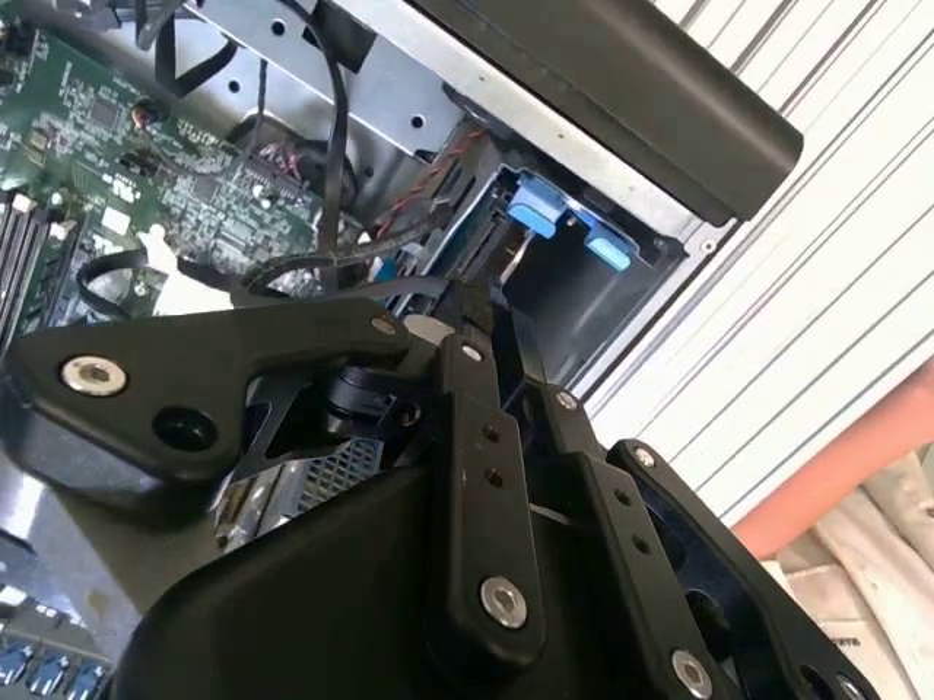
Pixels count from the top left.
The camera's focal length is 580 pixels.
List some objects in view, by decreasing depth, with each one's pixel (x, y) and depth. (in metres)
green motherboard: [79, 183]; 0.315 m
black cable: [247, 150]; 0.311 m
black cable: [203, 72]; 0.268 m
black cable: [337, 139]; 0.232 m
blue plastic latch: [601, 241]; 0.194 m
blue plastic latch: [537, 204]; 0.187 m

